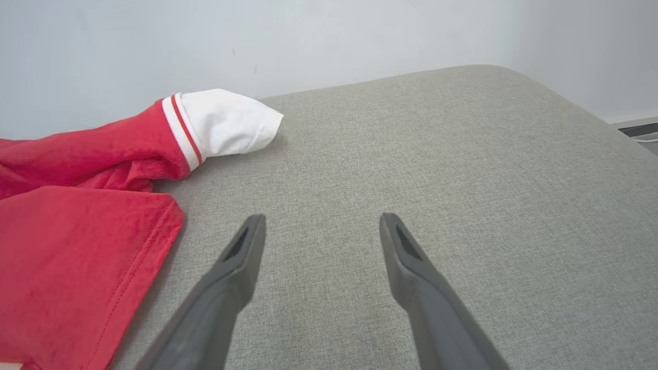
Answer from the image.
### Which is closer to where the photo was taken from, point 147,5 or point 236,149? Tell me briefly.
Should be point 236,149.

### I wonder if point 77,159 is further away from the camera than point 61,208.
yes

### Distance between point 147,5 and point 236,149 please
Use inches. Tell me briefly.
15 in or so.

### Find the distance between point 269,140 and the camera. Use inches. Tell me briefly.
Somewhere near 11 in.

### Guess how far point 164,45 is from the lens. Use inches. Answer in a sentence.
Point 164,45 sits about 20 in away.

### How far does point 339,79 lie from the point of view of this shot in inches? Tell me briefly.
About 23 in.

